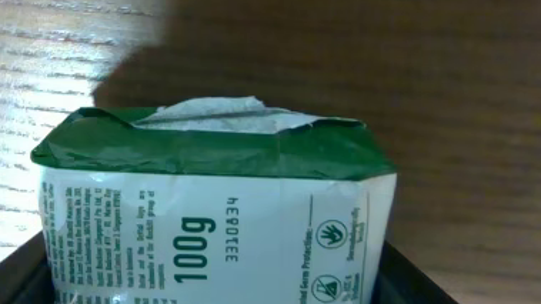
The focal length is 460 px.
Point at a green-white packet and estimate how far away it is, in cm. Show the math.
Pixel: (216, 197)
Edge pixels: (43, 222), (386, 222)
Span in pixels = 386 − 43 = 343 px
True span ≈ 5.0 cm
Distance from the camera = focal length × true span ÷ span in pixels = 460 × 5.0 ÷ 343 = 6.7 cm
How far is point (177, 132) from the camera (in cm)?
7.5
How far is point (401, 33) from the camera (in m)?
0.08
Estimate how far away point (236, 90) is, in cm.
9.0
